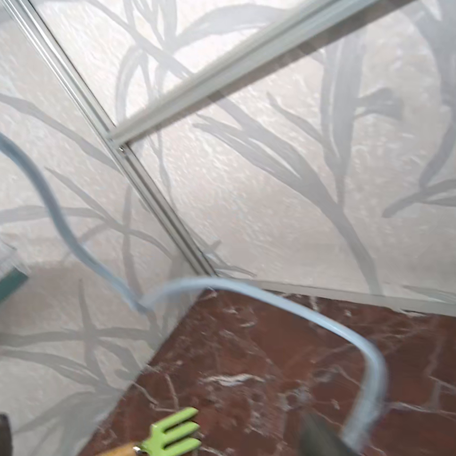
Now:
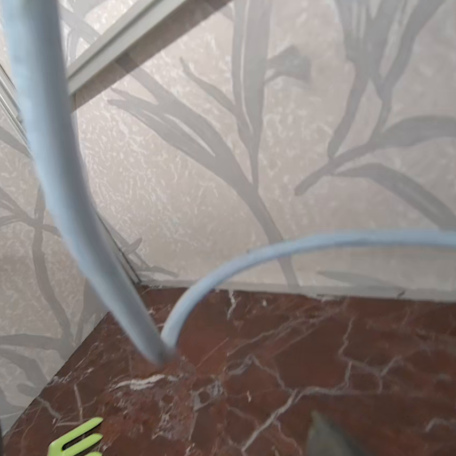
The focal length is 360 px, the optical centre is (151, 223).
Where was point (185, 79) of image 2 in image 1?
[271, 111]
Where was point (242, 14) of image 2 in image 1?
[333, 59]
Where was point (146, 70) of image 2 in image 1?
[232, 100]
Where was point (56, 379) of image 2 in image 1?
[149, 368]
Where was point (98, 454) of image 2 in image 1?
[197, 441]
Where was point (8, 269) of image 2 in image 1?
[103, 271]
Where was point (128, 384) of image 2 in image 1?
[218, 379]
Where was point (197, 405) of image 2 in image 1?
[286, 406]
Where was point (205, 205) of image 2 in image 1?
[287, 218]
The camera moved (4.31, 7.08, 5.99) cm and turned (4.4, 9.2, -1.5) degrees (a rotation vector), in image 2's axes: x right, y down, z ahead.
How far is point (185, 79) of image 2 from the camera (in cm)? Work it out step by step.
Match in image 1: (271, 111)
Lens distortion: small, but non-square pixels can throw off triangulation
Depth by eye: about 45.9 cm
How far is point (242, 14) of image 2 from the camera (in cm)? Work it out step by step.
Match in image 1: (333, 59)
Lens distortion: small, but non-square pixels can throw off triangulation
Depth by eye: about 37.4 cm
